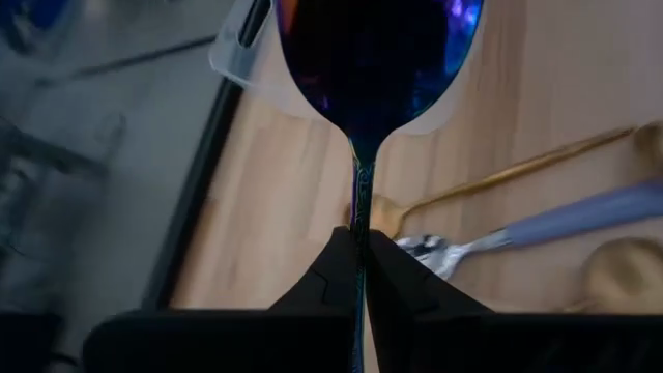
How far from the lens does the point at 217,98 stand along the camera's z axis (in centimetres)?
36.6

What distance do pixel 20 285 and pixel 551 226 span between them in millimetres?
2869

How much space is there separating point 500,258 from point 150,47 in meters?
2.99

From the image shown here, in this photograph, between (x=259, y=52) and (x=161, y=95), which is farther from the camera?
(x=161, y=95)

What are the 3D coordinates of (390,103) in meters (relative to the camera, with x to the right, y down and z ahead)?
(0.015, -0.022, 0.086)

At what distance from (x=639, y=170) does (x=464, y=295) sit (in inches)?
7.23

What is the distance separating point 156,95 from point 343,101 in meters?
2.47

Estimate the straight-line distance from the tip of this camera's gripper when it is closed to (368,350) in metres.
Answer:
0.14

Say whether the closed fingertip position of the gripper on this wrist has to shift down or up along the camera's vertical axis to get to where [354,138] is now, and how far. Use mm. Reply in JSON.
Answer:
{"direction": "up", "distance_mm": 33}

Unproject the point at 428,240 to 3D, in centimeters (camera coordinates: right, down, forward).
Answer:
(5.9, 3.2, 21.0)

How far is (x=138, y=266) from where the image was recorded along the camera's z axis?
163.9cm

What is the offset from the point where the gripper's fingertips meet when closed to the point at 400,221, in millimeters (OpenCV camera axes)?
(35, 3, 120)

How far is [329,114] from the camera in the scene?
0.09 meters

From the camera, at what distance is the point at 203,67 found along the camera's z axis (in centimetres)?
202.9

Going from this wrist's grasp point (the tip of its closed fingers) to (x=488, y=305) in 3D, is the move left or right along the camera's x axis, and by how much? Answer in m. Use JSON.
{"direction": "right", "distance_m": 0.079}

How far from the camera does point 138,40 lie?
2680 millimetres

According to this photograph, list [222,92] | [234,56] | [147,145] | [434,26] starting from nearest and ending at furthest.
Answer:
[434,26] → [234,56] → [222,92] → [147,145]

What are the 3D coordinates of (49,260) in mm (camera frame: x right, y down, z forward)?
(-1760, 440, 2053)

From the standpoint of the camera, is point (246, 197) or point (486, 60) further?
point (246, 197)

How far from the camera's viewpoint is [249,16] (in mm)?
326

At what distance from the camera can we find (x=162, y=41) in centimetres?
246.1

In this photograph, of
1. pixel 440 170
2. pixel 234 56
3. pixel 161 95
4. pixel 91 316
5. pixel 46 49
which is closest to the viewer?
pixel 440 170

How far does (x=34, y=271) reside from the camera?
207.3 cm

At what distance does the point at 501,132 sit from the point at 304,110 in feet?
0.57

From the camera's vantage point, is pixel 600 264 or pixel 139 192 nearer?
pixel 600 264

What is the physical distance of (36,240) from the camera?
87.27 inches

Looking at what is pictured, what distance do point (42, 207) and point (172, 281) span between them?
281.3 centimetres
